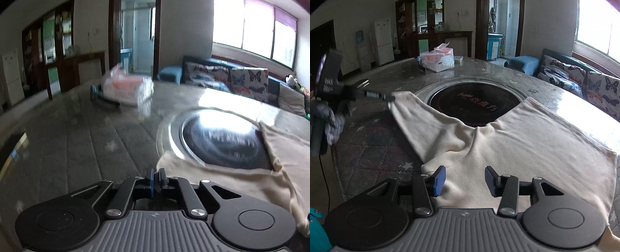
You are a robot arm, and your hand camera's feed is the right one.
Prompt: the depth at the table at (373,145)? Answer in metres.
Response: around 0.234 m

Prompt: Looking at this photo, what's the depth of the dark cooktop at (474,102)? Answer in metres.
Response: around 0.352 m

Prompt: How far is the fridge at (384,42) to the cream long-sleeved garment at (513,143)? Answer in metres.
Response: around 4.387 m

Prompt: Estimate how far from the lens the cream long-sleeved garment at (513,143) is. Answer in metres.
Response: around 0.235 m

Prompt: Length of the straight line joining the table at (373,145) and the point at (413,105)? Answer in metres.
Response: around 0.125 m

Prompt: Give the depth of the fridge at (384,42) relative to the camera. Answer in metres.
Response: around 2.939 m

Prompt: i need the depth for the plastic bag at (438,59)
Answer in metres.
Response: around 0.492 m

